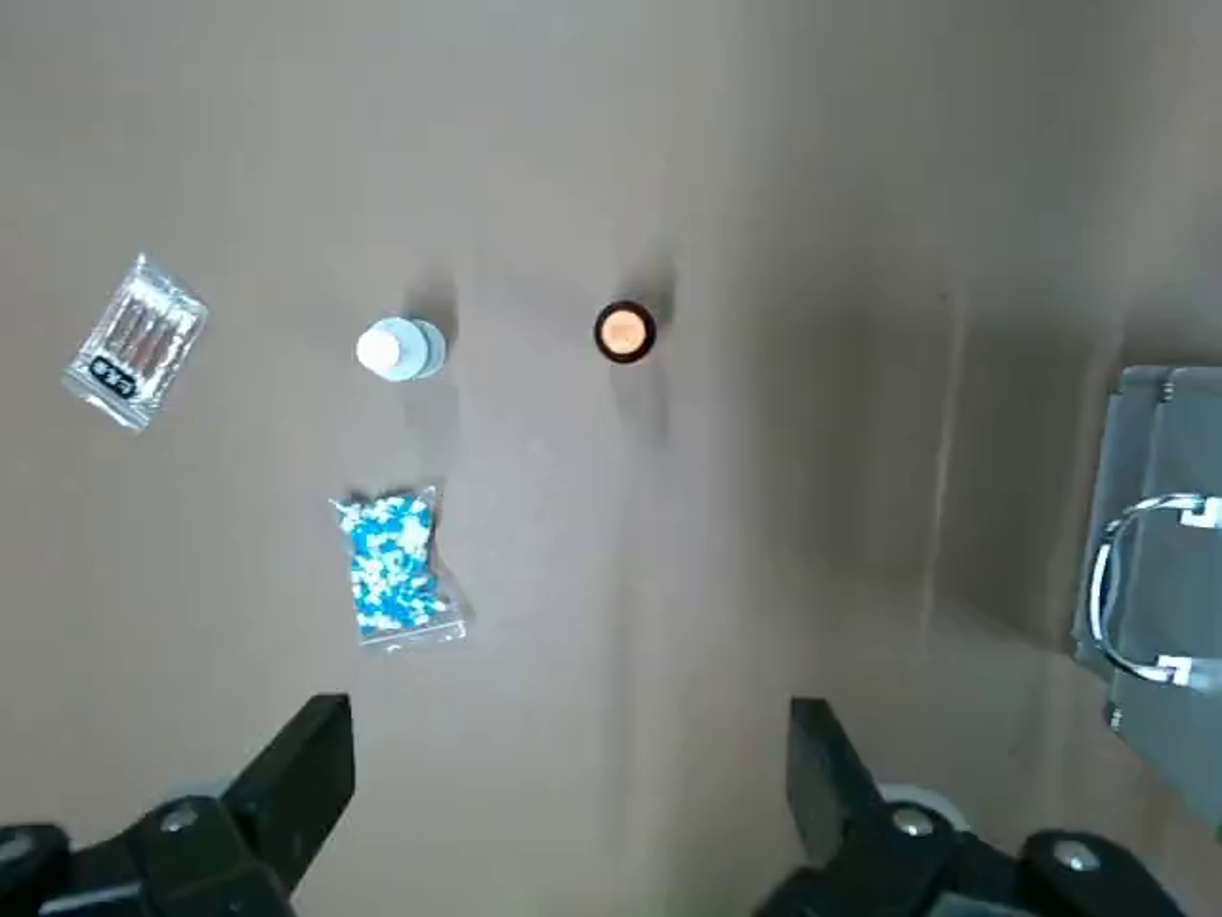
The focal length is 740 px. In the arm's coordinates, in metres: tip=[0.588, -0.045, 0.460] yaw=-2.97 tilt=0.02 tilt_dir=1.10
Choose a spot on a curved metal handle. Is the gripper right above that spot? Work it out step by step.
Curved metal handle: at (1194, 673)
Where the gripper would land: (620, 451)
Offset right in the picture ~ 0.331 m
Offset up in the picture ~ -0.105 m
Picture right, in the arm's axes = (cos(yaw), sin(yaw)) = (cos(-2.97), sin(-2.97)) = (-0.985, -0.171)
Picture up, in the arm's axes = (-sin(yaw), cos(yaw)) = (0.171, -0.985)
Move = offset right * picture right + offset up * picture up = 0.331 * (-0.985, -0.171) + (-0.105) * (0.171, -0.985) = (-0.344, 0.047) m
Goal = tip + move = (0.588, -0.045) + (-0.344, 0.047) = (0.244, 0.002) m
Distance to move = sqrt((-0.344)**2 + 0.047**2) = 0.347 m
Lined up (within 0.02 m)? 0.347 >= 0.02, so no
